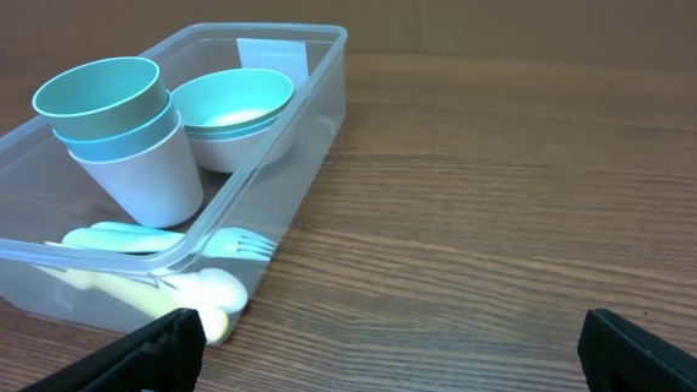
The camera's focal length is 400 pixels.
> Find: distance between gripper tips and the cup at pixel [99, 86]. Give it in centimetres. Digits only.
30.6
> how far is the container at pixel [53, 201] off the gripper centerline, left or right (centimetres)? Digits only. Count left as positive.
+25.1
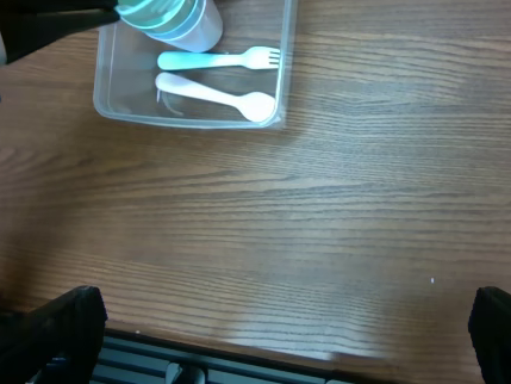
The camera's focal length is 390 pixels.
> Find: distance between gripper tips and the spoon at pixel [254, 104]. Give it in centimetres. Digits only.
35.0
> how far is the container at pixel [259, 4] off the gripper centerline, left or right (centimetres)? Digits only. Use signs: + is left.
+2.9
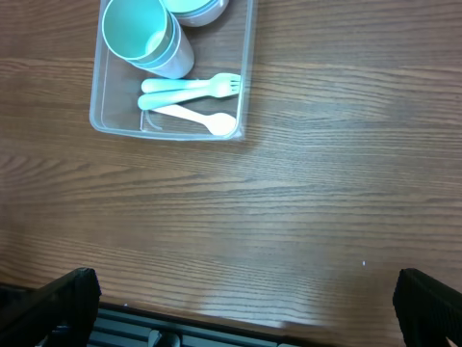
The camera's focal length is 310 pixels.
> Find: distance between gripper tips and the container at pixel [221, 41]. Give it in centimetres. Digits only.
41.6
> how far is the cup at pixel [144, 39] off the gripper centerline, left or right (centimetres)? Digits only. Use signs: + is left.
+12.3
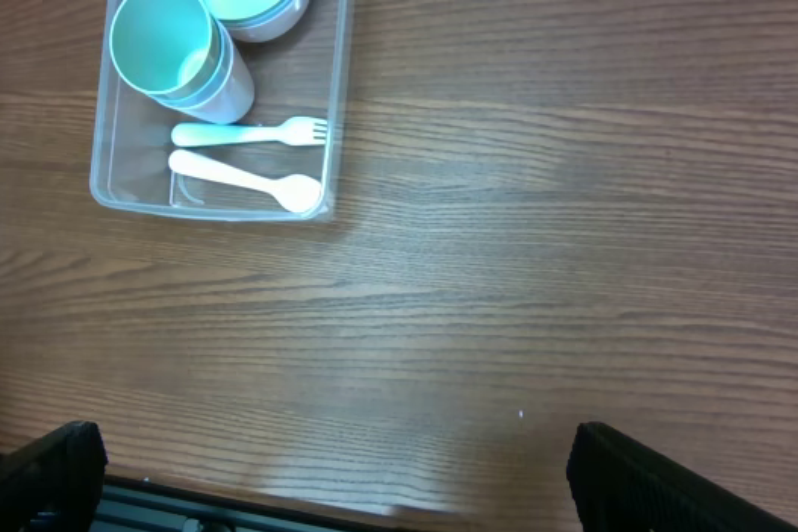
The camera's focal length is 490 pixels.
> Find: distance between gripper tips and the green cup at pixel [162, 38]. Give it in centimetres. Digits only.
36.6
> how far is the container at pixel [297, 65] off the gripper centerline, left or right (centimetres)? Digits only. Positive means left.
+3.1
